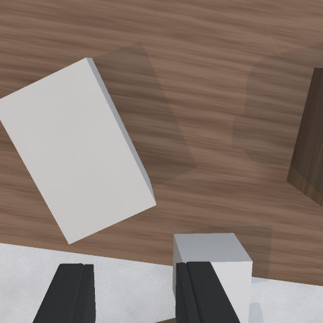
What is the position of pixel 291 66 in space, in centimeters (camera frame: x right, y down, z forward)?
(7.1, -5.2, 23.3)

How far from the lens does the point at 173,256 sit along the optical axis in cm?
25.0

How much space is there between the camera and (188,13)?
22.1 centimetres

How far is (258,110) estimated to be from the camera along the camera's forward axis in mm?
237

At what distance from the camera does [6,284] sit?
0.247m

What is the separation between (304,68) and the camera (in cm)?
23.4

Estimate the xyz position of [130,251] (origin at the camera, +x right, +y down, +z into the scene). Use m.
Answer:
(-0.019, 0.054, 0.250)

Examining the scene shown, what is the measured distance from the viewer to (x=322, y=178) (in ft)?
0.685

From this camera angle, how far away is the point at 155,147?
0.236m

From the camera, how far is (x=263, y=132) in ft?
0.789

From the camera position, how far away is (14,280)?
0.810 feet
